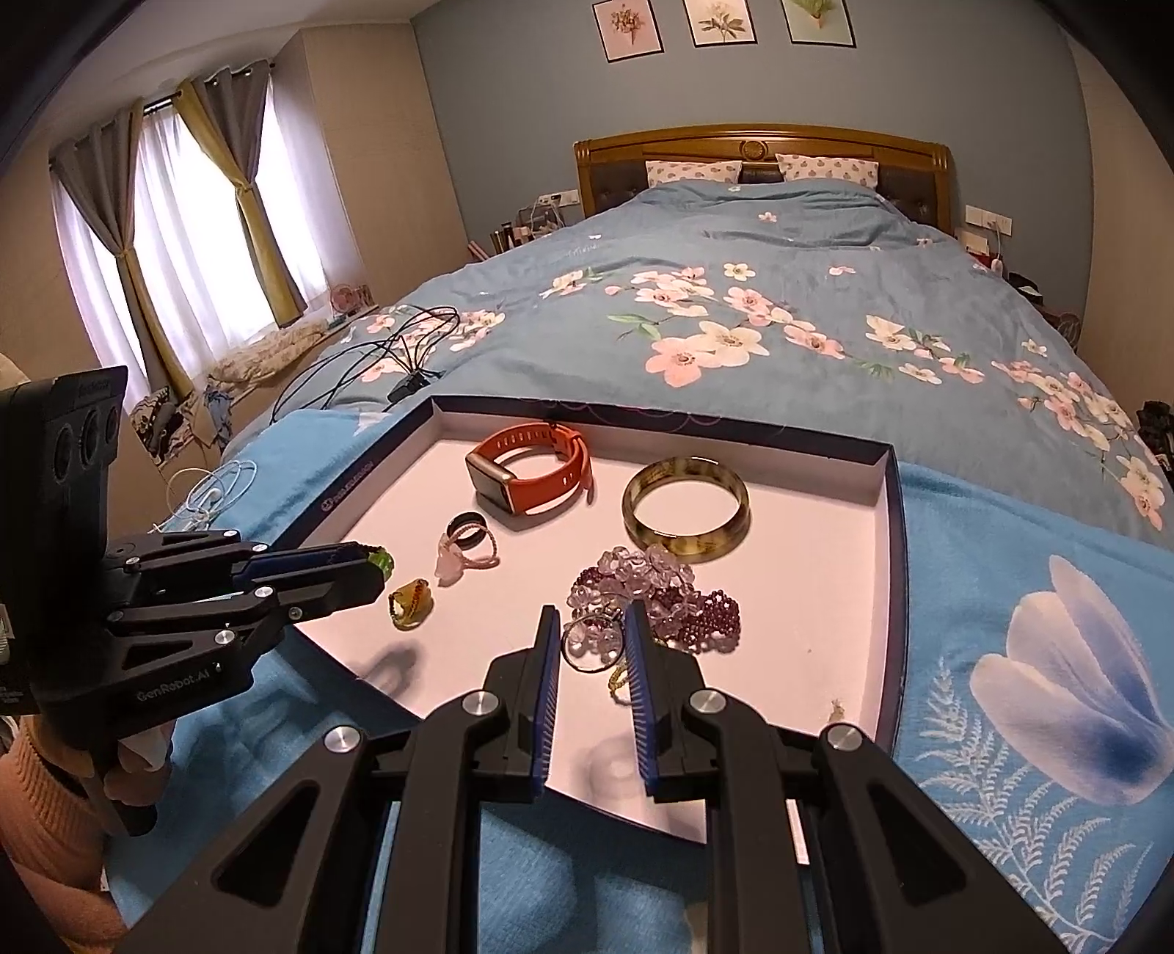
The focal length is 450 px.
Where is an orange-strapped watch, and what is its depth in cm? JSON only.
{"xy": [511, 492], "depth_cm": 22.5}
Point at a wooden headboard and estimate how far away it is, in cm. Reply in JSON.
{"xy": [617, 153], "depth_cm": 169.4}
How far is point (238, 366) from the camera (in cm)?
157.6
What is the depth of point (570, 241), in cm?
119.8
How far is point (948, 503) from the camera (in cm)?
18.0
